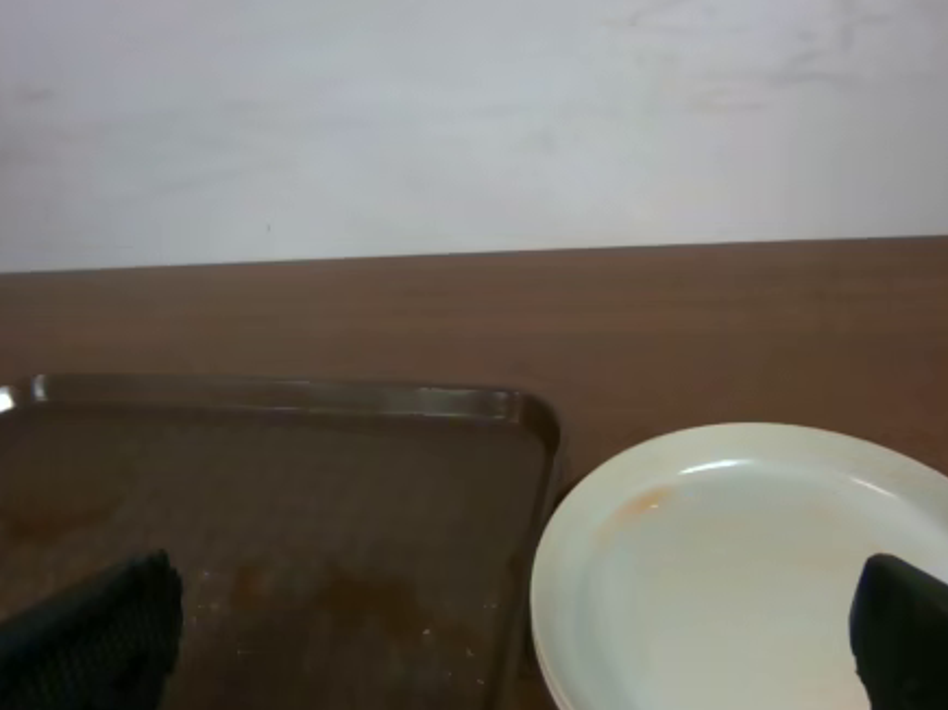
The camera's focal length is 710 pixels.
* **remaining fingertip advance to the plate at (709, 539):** 17.6 cm
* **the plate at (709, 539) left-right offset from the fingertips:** 8.6 cm right
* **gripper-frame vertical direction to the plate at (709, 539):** down
